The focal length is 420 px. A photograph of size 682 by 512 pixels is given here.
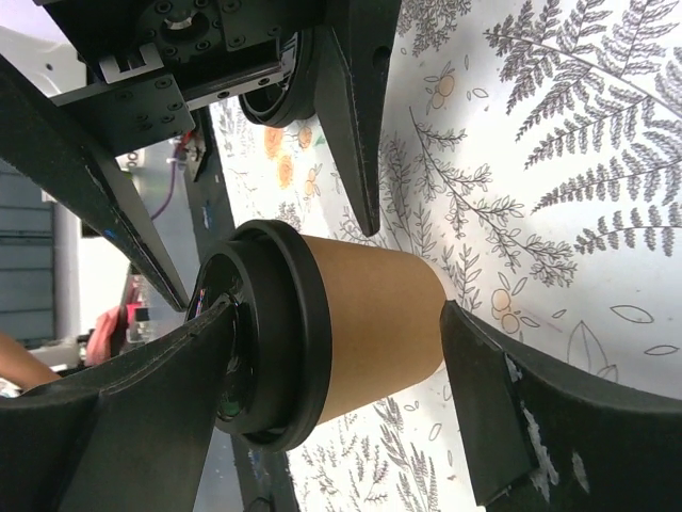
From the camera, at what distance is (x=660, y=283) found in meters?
0.131

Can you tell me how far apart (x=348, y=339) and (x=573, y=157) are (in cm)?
10.5

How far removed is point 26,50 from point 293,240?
42.8 centimetres

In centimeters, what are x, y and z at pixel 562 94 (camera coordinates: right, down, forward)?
(8.3, -6.2, 15.5)

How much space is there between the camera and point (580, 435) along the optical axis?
6.4 cm

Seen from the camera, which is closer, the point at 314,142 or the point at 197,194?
the point at 314,142

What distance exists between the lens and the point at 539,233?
0.163 m

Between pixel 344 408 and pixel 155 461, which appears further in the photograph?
pixel 344 408

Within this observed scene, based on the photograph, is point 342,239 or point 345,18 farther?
point 342,239

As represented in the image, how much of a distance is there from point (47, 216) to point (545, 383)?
9.134ft

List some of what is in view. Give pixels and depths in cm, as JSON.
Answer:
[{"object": "tan-brown paper cup", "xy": [373, 320], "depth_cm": 15.6}]

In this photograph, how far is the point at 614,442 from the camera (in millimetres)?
56

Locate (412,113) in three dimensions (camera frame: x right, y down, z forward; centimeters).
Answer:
(3.8, -7.7, 22.0)

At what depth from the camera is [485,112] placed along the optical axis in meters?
0.183

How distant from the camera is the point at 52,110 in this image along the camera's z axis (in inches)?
4.91

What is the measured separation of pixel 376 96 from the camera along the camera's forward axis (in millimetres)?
160

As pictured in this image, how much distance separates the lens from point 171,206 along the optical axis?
0.667 metres

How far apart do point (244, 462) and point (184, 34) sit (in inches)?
15.55
